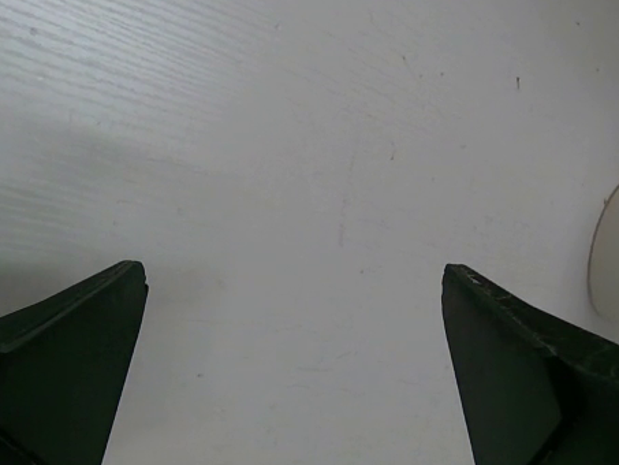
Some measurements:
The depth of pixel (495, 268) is 43.0 cm.
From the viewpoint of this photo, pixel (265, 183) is 28.0 cm away.
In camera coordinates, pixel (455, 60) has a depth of 34.9 cm.
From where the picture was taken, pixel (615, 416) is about 6.5 cm away.
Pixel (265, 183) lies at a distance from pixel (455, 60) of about 16.3 cm.
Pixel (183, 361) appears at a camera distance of 27.2 cm.
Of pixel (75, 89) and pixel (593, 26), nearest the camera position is pixel (75, 89).
